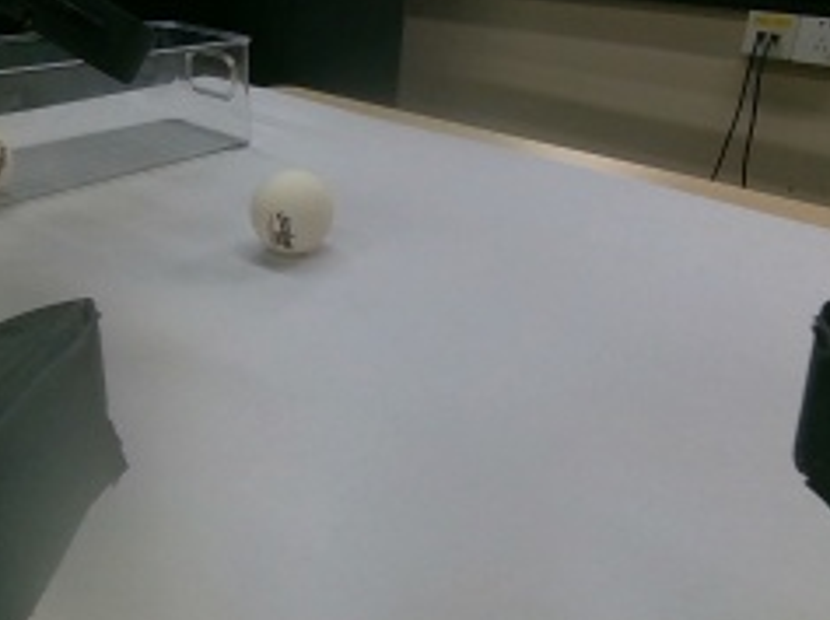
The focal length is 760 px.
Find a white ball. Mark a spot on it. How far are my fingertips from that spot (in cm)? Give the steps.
Where the fingertips would meet: pixel (440, 323), depth ≈ 11.2 cm
White ball: pixel (292, 201), depth ≈ 34.7 cm
Forward = object depth - fingertip depth = 34.7 - 11.2 = 23.5 cm
Right of the fingertips ≈ -4.9 cm
Down from the fingertips ≈ -4.2 cm
Total distance = √(forward² + right² + down²) = √(23.5² + (-4.9)² + (-4.2)²) = 24.4 cm
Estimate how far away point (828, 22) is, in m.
1.283
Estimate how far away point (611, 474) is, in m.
0.228
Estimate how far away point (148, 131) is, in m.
0.463
